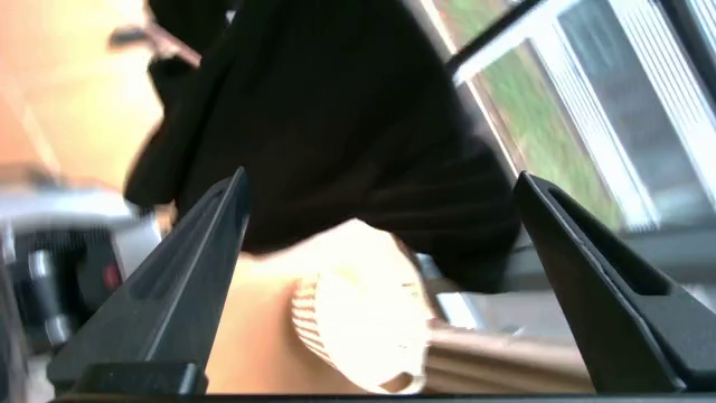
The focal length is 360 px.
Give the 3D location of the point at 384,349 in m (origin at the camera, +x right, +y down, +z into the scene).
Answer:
(0.105, 0.495, 1.220)

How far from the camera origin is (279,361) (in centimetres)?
125.2

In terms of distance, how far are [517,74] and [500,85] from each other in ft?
0.201

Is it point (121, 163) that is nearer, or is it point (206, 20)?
point (206, 20)

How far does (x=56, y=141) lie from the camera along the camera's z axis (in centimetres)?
109.3

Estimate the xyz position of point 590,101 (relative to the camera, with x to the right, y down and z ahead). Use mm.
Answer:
(593, -255, 893)

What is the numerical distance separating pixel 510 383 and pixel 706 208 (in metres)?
0.644

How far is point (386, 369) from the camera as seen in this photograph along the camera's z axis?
3.644ft

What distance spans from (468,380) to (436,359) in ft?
0.463

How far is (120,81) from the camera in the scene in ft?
3.960

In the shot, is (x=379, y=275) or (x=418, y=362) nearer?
(x=418, y=362)

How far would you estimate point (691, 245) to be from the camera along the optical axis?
0.762 meters

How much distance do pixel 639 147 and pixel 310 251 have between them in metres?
1.044

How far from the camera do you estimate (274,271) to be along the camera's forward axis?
130.5cm

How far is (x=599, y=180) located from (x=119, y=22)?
1.597m

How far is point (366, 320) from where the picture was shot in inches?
54.71

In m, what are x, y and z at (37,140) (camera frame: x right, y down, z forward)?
(-0.941, -0.188, 1.070)

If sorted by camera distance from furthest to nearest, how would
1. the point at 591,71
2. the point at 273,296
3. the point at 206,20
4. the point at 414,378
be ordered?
the point at 273,296
the point at 414,378
the point at 591,71
the point at 206,20

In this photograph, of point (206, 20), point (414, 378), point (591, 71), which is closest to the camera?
point (206, 20)

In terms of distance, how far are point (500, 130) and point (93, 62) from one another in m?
1.338

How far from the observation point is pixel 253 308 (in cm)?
124.8

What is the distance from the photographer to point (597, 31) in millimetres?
833

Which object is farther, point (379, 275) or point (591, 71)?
point (379, 275)
